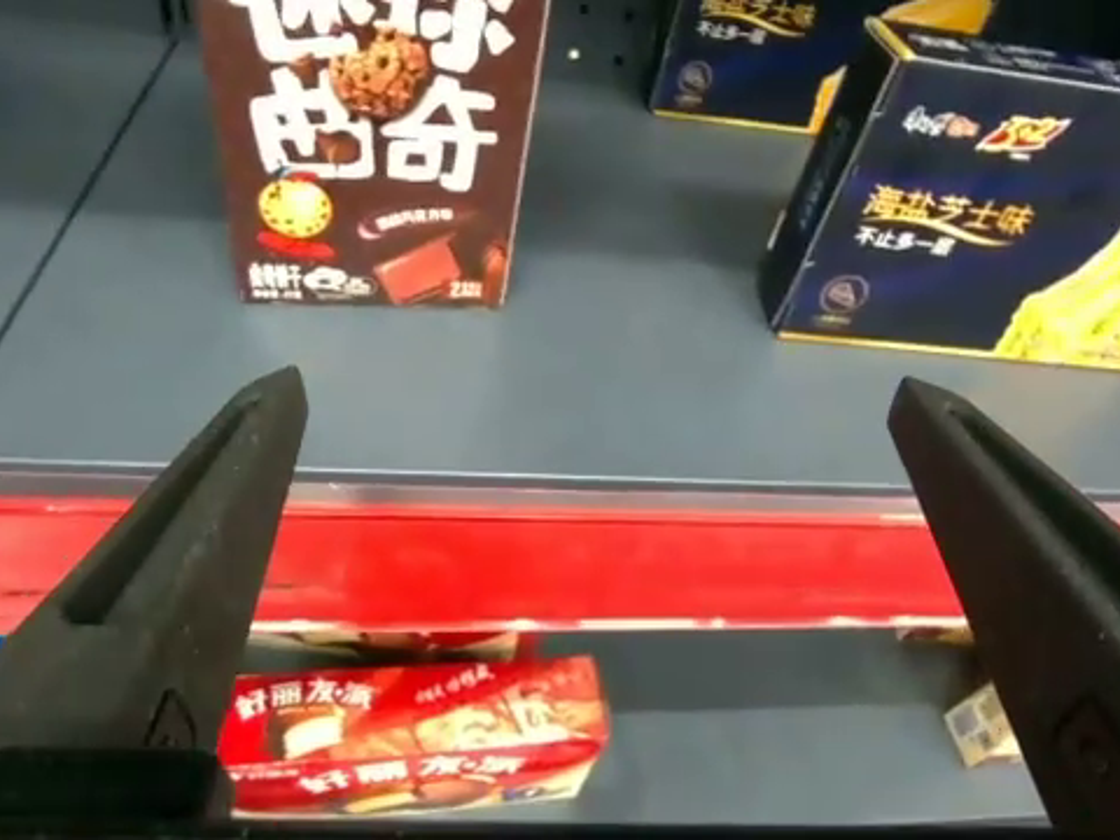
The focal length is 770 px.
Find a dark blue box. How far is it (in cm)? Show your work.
Location: (1032, 222)
Opposite edges: (1015, 359), (1057, 54)
Apparent span = sqrt((1057 - 1015)**2 + (359 - 54)**2) = 308 px
True span ~ 11.5 cm
Distance from the camera = focal length * true span / apparent span = 770 * 11.5 / 308 = 28.8 cm
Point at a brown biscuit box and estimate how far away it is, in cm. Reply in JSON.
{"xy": [374, 141], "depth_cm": 22.2}
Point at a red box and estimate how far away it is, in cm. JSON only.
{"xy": [411, 724], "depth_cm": 47.6}
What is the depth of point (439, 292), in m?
0.267
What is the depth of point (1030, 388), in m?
0.297
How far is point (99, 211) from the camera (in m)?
0.279
